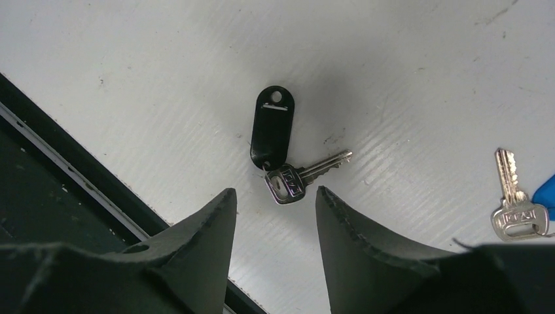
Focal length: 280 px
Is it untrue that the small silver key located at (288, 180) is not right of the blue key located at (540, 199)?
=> No.
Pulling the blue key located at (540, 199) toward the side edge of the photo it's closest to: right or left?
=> Right.
